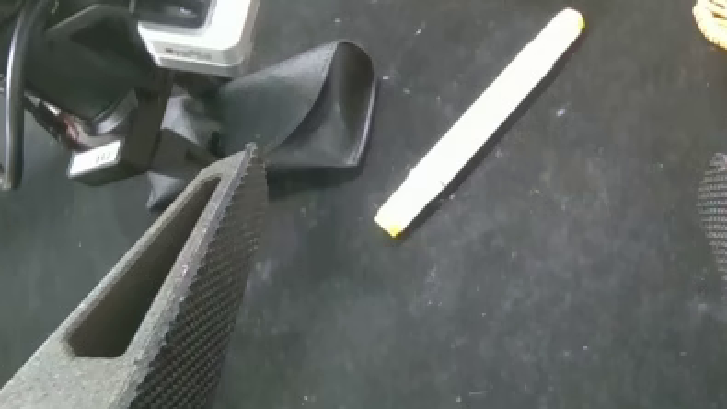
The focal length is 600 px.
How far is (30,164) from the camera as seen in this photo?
0.533 meters

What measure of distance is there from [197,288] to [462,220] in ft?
0.686

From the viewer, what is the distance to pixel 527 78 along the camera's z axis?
30.5cm

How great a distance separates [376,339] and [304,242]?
3.11 inches

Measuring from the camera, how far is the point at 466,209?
0.968 feet

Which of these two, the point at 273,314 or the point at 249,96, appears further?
the point at 249,96

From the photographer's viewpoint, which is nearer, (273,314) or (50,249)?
(273,314)

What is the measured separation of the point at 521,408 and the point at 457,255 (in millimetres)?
78

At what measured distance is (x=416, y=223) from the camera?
0.307 m

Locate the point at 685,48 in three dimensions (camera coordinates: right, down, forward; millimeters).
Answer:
(156, -75, 272)

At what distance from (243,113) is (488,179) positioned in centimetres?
15.6

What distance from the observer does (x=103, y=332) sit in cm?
9.2

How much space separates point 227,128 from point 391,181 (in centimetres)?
11.0

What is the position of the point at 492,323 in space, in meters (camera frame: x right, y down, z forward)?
(0.057, 0.053, 0.260)

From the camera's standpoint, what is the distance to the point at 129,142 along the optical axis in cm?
30.3

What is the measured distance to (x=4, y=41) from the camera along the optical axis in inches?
10.55

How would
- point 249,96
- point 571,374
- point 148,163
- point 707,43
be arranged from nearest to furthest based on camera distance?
point 571,374 → point 707,43 → point 148,163 → point 249,96

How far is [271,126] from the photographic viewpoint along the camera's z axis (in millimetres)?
354

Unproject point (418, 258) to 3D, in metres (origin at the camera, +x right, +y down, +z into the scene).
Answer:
(0.028, 0.027, 0.296)

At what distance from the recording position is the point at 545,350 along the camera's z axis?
242 mm

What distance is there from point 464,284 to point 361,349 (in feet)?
0.193

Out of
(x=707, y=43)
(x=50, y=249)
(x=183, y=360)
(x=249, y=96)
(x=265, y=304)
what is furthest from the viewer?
(x=50, y=249)

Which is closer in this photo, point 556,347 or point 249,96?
point 556,347
